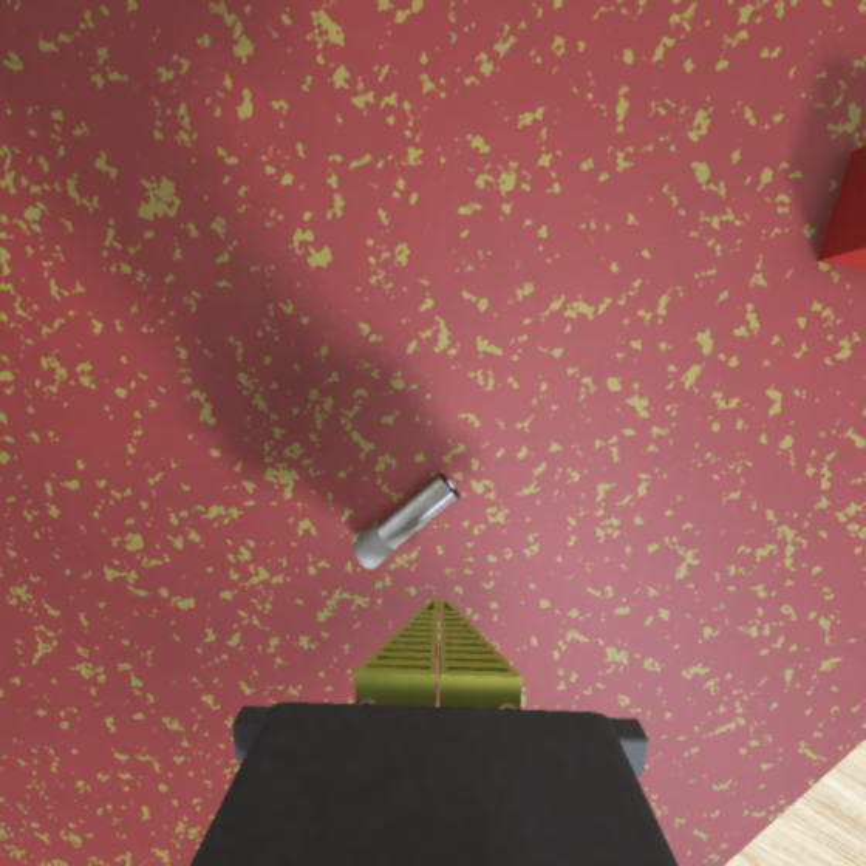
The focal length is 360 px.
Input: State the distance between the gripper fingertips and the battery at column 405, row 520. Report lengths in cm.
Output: 3.7 centimeters
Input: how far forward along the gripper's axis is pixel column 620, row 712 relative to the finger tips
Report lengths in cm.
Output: 2.9 centimeters
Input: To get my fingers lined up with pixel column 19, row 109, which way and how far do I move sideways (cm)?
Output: 16.1 centimeters left
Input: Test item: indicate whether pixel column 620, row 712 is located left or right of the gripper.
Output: right
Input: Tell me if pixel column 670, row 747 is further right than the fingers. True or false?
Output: true
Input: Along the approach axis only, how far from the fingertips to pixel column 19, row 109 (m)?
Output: 0.029 meters
